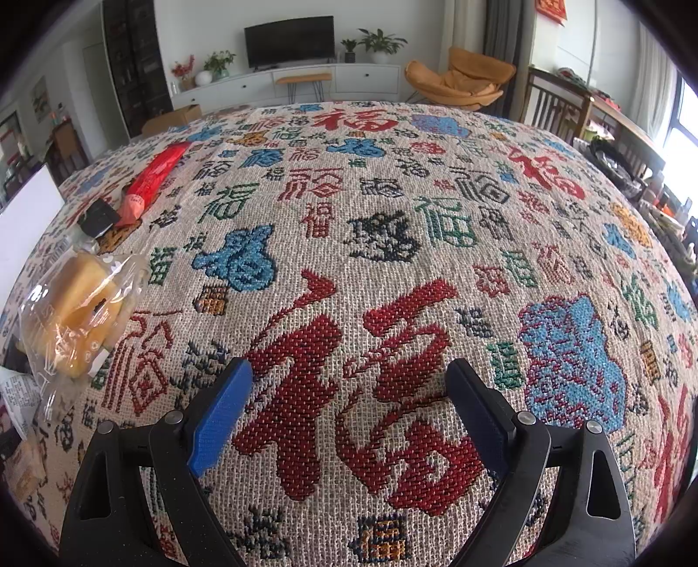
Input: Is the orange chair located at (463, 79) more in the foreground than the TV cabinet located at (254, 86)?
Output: Yes
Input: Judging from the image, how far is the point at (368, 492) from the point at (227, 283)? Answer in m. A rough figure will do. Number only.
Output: 0.13
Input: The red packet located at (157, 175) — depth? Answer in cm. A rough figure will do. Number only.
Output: 21
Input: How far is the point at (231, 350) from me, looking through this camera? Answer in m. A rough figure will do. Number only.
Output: 0.12
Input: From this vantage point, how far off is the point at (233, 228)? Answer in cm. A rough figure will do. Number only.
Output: 18
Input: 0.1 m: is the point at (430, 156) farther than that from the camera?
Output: Yes
